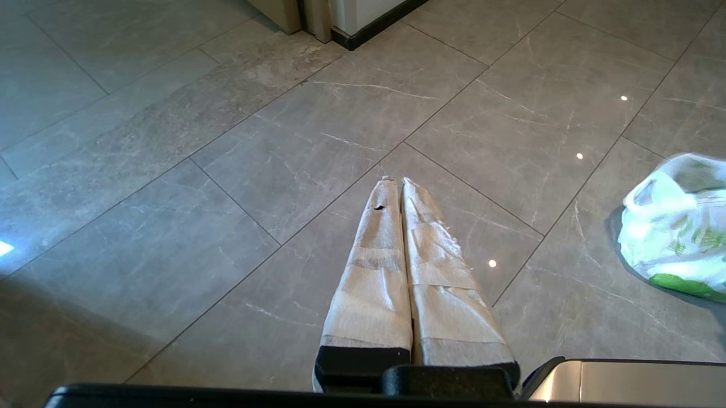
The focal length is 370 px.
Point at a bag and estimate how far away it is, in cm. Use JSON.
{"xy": [675, 232], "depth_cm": 68.4}
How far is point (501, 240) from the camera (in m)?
0.812
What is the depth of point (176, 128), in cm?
100.4
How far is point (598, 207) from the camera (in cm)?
85.3
